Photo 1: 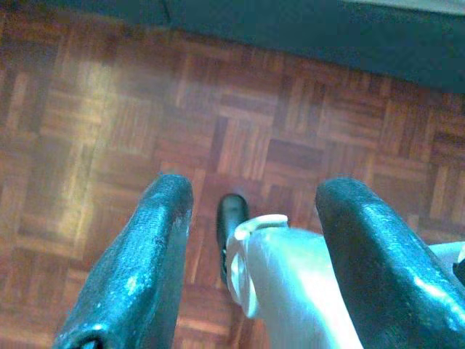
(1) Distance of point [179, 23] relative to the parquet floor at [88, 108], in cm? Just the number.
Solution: 27.2
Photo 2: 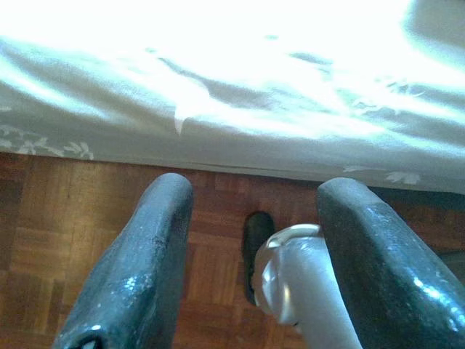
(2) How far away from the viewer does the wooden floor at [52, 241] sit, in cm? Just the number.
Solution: 65.8
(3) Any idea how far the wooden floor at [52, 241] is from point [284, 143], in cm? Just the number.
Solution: 63.9
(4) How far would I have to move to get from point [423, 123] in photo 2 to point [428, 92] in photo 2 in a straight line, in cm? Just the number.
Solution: 2.5
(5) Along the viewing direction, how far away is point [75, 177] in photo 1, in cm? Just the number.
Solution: 64.2
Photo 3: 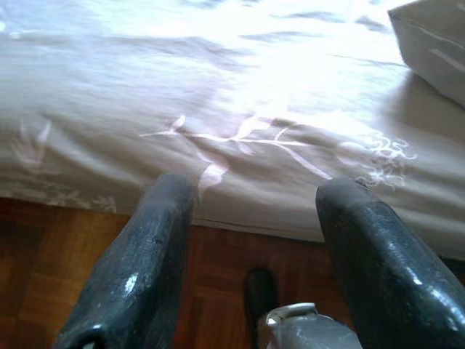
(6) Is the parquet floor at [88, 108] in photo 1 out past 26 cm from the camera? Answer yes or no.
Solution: Yes
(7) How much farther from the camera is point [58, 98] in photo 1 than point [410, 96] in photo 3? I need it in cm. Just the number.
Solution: 35.9
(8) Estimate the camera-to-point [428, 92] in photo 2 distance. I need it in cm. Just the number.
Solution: 22.2
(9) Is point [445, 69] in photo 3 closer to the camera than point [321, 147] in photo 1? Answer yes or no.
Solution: Yes
